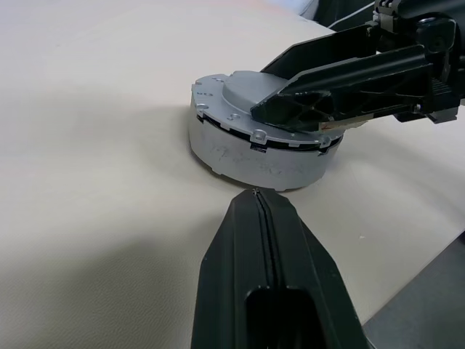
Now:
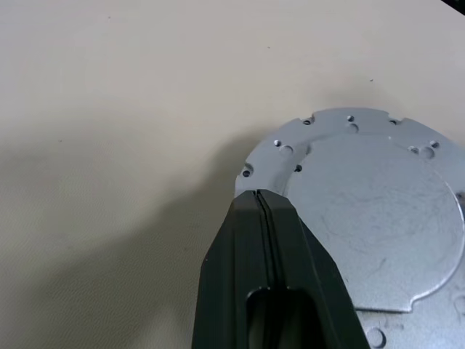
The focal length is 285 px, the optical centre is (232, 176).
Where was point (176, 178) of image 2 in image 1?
[168, 117]
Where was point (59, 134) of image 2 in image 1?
[104, 90]
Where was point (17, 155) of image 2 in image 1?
[77, 93]
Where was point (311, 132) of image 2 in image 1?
[251, 78]
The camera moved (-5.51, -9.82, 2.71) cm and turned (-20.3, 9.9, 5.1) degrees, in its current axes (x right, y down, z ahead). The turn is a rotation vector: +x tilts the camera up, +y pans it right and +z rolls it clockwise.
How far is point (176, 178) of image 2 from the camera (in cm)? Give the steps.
Match in image 1: (168, 117)
Lens distortion: small
Without the rotation = (168, 117) rotated by (20.3, -9.9, -5.1) degrees = (87, 0)
Shift in y = 0 - 178 = -178 px
Pixels from centre = 0 - 176 = -176 px
Depth = (focal length * move down - pixels from centre * move ahead) / shift = (285 * (-9.82) - (-176) * 2.71) / (-178) = (-2798.7 - (-476.96)) / (-178) = -2321.74 / (-178) = 13.0 cm
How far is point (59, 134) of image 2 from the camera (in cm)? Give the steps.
Match in image 1: (104, 90)
Lens distortion: small
Without the rotation = (104, 90) rotated by (20.3, -9.9, -5.1) degrees = (-12, -40)
Shift in y = -40 - 134 = -174 px
Pixels from centre = -40 - 176 = -216 px
Depth = (focal length * move down - pixels from centre * move ahead) / shift = (285 * (-9.82) - (-216) * 2.71) / (-174) = (-2798.7 - (-585.36)) / (-174) = -2213.34 / (-174) = 12.7 cm
